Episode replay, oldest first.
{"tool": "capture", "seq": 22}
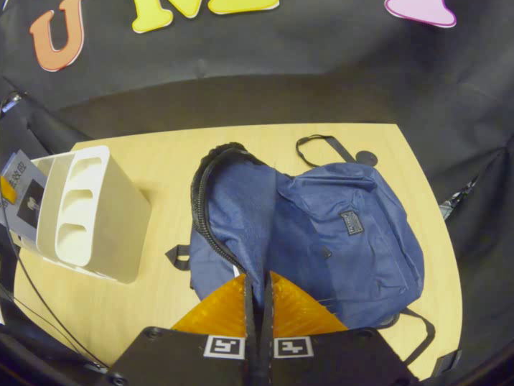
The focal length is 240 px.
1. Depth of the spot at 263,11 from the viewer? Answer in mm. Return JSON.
{"estimate_mm": 310}
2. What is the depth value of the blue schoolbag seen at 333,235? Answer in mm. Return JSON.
{"estimate_mm": 348}
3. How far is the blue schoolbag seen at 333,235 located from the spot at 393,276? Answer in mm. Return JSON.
{"estimate_mm": 124}
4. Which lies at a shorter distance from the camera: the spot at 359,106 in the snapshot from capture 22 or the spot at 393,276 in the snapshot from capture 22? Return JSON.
{"estimate": "spot at 393,276 in the snapshot from capture 22"}
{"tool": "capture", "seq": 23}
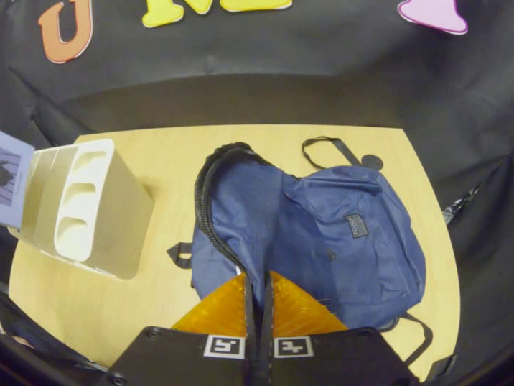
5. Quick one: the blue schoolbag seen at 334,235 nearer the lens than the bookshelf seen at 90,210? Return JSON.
{"estimate": false}
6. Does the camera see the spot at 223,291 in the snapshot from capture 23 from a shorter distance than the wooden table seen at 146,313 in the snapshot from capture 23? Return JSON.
{"estimate": true}
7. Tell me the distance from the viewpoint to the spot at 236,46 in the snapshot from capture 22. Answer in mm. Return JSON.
{"estimate_mm": 383}
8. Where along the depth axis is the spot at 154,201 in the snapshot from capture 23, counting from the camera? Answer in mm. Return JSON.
{"estimate_mm": 467}
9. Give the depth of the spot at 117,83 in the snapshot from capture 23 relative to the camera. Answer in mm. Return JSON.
{"estimate_mm": 475}
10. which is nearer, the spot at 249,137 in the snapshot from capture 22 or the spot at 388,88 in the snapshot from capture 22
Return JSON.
{"estimate": "spot at 388,88 in the snapshot from capture 22"}
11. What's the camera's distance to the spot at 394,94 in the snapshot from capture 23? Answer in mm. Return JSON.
{"estimate_mm": 414}
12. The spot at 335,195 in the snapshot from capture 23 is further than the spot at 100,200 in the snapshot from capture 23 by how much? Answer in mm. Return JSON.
{"estimate_mm": 107}
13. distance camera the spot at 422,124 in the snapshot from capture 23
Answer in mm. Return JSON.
{"estimate_mm": 462}
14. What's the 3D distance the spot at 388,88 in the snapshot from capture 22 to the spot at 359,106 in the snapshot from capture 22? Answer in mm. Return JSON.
{"estimate_mm": 91}
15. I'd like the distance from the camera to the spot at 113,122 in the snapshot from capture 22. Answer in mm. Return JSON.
{"estimate_mm": 575}
